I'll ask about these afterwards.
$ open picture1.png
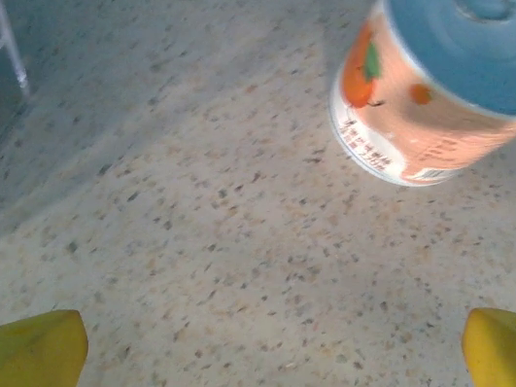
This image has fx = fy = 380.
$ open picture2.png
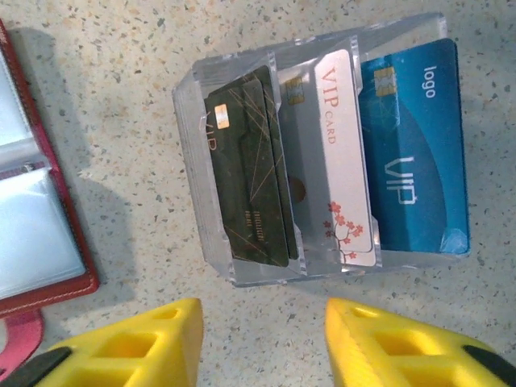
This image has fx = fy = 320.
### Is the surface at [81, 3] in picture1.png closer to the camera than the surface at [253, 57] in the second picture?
No

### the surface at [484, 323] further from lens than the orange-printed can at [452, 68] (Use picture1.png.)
No

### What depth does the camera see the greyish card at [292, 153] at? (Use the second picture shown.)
148 mm

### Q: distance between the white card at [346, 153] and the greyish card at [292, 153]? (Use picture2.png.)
26 mm

